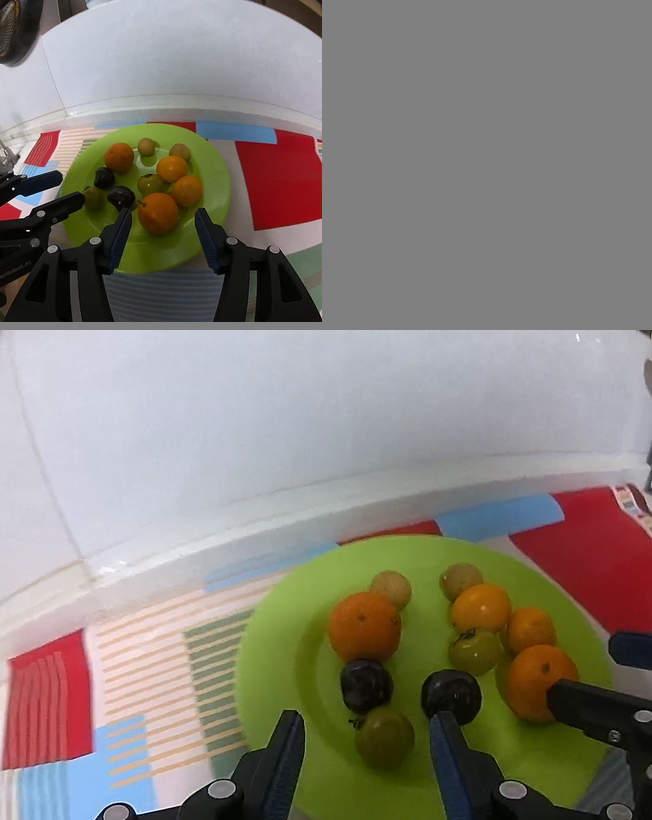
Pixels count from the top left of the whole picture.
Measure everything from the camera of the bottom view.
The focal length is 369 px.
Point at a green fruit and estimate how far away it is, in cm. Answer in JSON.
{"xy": [385, 737], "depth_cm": 15.9}
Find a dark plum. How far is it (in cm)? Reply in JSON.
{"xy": [451, 697], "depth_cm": 17.2}
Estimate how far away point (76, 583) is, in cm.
20.7
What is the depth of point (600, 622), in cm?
24.4
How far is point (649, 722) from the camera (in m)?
0.088
